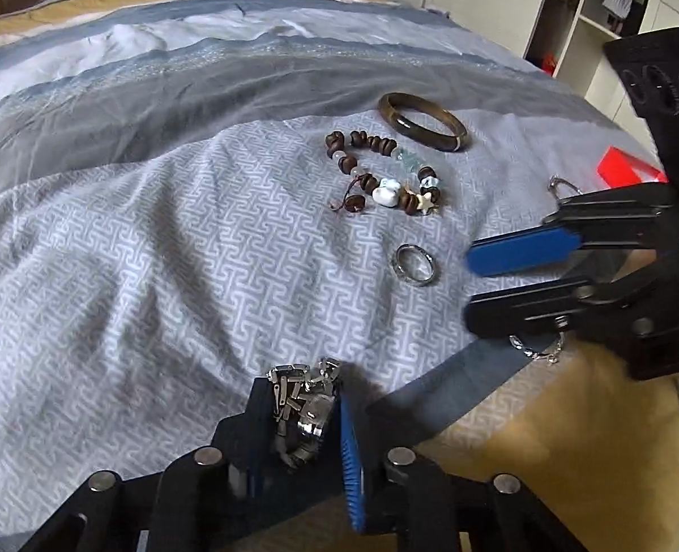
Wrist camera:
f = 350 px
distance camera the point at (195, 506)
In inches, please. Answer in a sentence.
The distance from the camera to the point at (195, 506) is 2.1 inches.
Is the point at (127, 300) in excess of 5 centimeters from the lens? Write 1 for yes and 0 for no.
1
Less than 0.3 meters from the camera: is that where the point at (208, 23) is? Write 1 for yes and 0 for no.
0
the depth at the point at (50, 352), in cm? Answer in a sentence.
Seen from the camera, the point at (50, 352) lies at a depth of 9.1 centimeters.
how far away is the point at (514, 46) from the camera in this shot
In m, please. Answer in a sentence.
The range from the camera to the point at (514, 46) is 1.330 meters.
